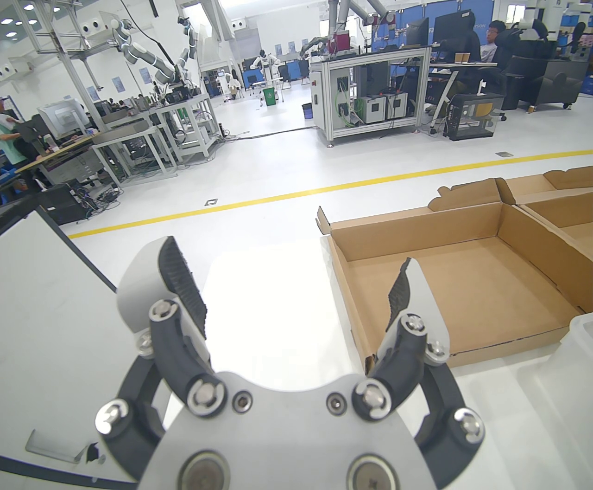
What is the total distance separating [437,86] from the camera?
100.44 inches

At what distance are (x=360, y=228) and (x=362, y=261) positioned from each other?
0.205 feet

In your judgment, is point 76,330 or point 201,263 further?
point 201,263

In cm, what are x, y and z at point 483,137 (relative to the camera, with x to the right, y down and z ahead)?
(225.8, -128.7, 241.7)

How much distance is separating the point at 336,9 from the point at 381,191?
260.3cm

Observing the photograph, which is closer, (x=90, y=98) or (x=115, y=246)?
(x=115, y=246)

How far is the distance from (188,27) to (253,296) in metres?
4.642

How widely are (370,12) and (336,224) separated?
13.360 feet

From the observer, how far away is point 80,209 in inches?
99.52

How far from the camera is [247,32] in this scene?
5.283 m

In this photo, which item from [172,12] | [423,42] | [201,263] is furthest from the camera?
[172,12]

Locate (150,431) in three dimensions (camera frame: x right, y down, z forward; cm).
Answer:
(-4.1, 5.5, 6.2)

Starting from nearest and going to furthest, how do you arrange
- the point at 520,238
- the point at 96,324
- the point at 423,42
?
the point at 520,238, the point at 96,324, the point at 423,42

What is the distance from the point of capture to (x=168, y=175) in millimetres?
3142

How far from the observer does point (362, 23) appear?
9.548 ft

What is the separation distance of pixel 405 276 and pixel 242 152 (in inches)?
143.07

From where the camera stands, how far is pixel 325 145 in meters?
2.977

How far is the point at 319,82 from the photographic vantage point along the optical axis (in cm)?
258.1

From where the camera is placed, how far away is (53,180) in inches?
101.31

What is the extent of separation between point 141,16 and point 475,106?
20.328 feet

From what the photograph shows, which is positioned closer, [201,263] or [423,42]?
[201,263]

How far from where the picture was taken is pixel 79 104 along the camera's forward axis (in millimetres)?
3055

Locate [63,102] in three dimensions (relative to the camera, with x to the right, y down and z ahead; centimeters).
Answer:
(-315.8, -203.6, 279.1)
